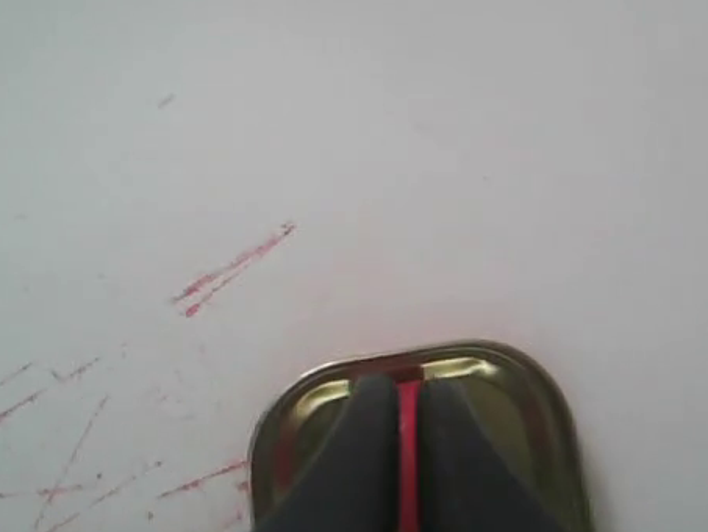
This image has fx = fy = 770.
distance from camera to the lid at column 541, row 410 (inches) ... 8.1
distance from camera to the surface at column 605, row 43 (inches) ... 9.1
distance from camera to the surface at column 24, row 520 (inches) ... 8.1
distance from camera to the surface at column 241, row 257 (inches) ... 8.6
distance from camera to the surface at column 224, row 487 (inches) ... 8.2
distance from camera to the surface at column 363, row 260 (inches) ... 8.6
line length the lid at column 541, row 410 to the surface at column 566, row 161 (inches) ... 2.9
